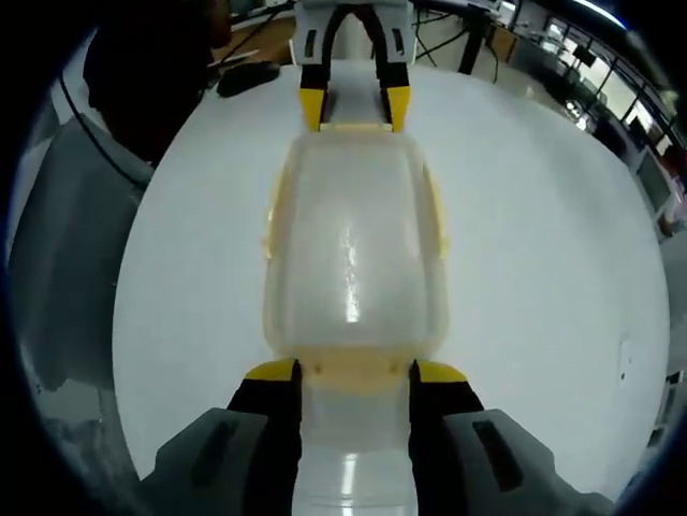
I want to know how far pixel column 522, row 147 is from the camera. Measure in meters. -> Maybe 0.190 m.
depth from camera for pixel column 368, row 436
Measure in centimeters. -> Depth: 10.6 cm.
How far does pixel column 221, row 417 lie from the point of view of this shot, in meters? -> About 0.051 m from the camera.
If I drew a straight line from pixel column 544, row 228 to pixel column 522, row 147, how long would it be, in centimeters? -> approx 11.5 cm
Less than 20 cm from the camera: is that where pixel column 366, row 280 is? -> yes
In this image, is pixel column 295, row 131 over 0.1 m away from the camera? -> yes
